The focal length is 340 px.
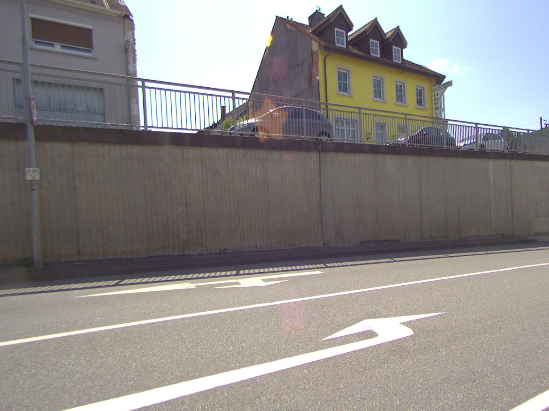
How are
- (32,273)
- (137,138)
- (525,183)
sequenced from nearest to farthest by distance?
(32,273)
(137,138)
(525,183)

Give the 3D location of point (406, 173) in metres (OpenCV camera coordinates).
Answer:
(5.29, -1.25, 13.28)

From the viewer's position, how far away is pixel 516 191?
56.7 feet

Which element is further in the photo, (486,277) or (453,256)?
(453,256)

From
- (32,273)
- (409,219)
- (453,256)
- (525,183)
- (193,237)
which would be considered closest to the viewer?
(32,273)

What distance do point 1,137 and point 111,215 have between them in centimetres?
260

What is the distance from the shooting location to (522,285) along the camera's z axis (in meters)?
6.32

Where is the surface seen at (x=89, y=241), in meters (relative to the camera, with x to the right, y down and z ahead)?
(-4.34, 0.82, 8.22)

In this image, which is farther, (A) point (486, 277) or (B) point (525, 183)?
(B) point (525, 183)

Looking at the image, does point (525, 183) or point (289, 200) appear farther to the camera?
point (525, 183)

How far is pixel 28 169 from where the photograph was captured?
739cm

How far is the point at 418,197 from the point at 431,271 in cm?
656

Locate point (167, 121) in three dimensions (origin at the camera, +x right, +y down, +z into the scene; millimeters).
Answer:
(-2808, -2145, 9144)

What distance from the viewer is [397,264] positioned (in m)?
8.66

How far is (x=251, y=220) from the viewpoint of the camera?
33.3 ft

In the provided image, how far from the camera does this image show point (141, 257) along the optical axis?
28.6 ft

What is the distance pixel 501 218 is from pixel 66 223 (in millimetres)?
18363

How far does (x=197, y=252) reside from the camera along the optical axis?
30.8ft

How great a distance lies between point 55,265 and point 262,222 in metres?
5.20

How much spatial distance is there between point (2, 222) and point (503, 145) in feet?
66.4

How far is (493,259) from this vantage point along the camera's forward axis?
9336 millimetres

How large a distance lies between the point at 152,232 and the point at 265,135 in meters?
4.21

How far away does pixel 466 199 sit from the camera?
1517 centimetres
